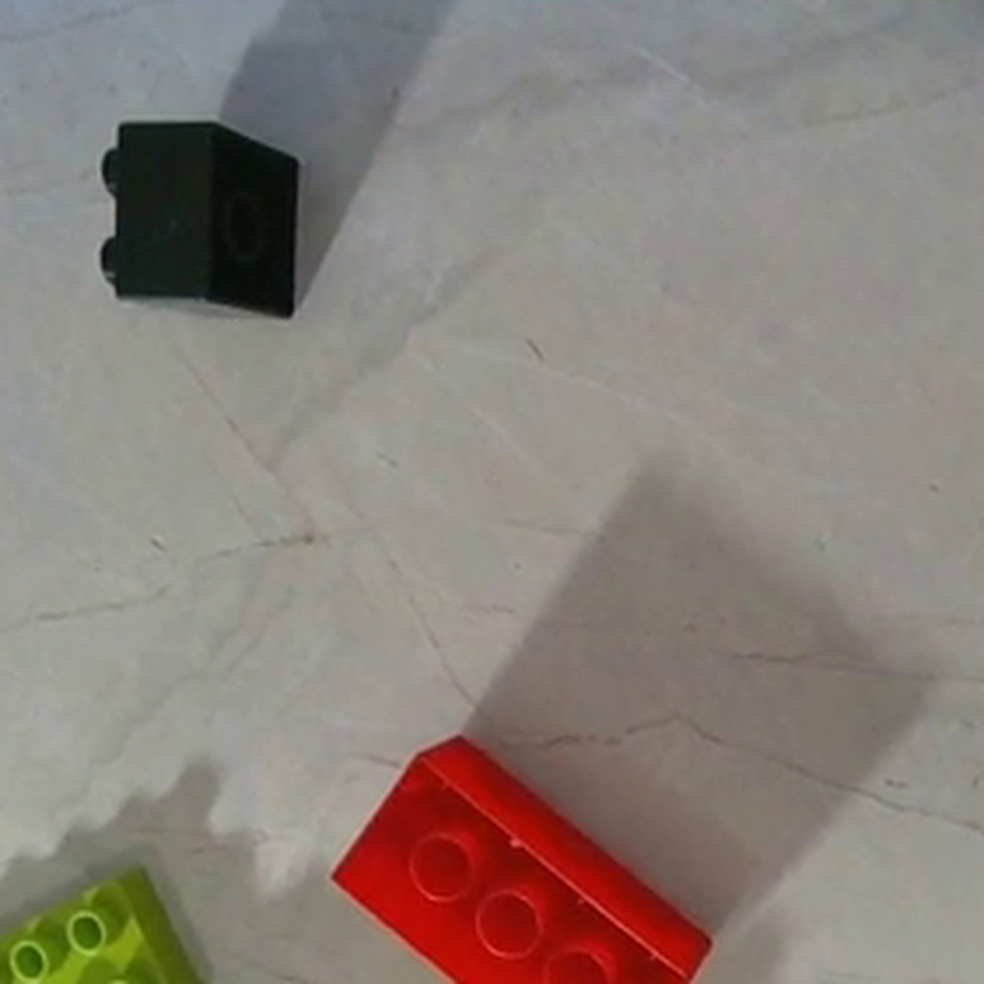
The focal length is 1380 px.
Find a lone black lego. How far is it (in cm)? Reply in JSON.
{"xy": [201, 218], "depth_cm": 24.3}
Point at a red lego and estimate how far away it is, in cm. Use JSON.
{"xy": [520, 912], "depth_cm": 25.1}
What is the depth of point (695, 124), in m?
0.252
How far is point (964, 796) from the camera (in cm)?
25.1
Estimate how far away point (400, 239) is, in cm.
26.7
